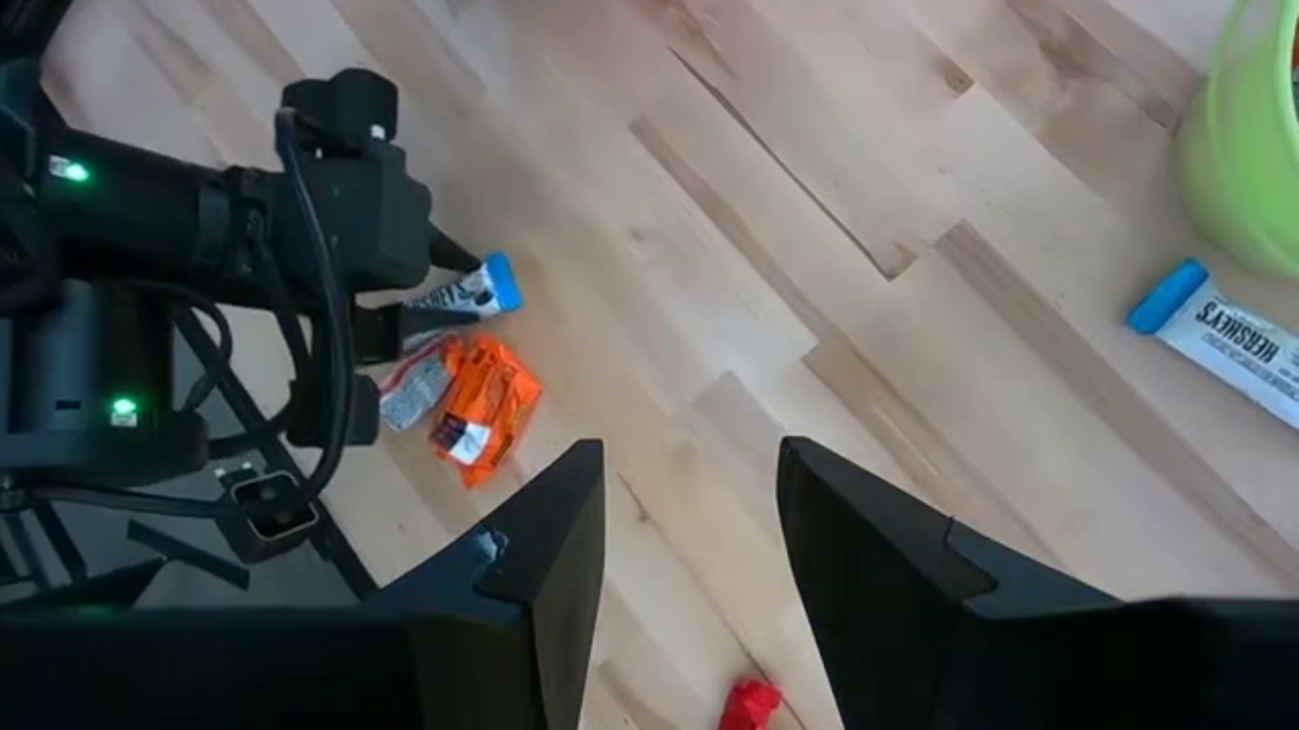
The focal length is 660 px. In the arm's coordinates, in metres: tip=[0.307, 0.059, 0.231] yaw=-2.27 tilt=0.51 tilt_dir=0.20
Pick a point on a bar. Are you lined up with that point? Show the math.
Bar: pixel (1228, 335)
Where the gripper would land: (860, 377)
Offset right in the picture ≈ 0.142 m
Offset up in the picture ≈ 0.022 m
Picture right, in the arm's axes = (cos(yaw), sin(yaw)) = (cos(-2.27), sin(-2.27)) = (-0.644, -0.765)
Picture up, in the arm's axes = (-sin(yaw), cos(yaw)) = (0.765, -0.644)
Move = offset right × picture right + offset up × picture up = 0.142 × (-0.644, -0.765) + 0.022 × (0.765, -0.644) = (-0.075, -0.123) m
Target = tip + move = (0.307, 0.059) + (-0.075, -0.123) = (0.232, -0.064) m
Distance to move = √((-0.075)² + (-0.123)²) = 0.144 m
Lined up (within 0.02 m)? 0.144 ≥ 0.02, so no
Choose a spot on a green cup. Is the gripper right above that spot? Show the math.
Green cup: pixel (1249, 122)
Where the gripper would land: (860, 377)
Offset right in the picture ≈ 0.117 m
Offset up in the picture ≈ 0.084 m
Picture right, in the arm's axes = (cos(yaw), sin(yaw)) = (cos(-2.27), sin(-2.27)) = (-0.644, -0.765)
Picture up, in the arm's axes = (-sin(yaw), cos(yaw)) = (0.765, -0.644)
Move = offset right × picture right + offset up × picture up = 0.117 × (-0.644, -0.765) + 0.084 × (0.765, -0.644) = (-0.011, -0.144) m
Target = tip + move = (0.307, 0.059) + (-0.011, -0.144) = (0.296, -0.085) m
Distance to move = √((-0.011)² + (-0.144)²) = 0.144 m
Lined up (within 0.02 m)? 0.144 ≥ 0.02, so no
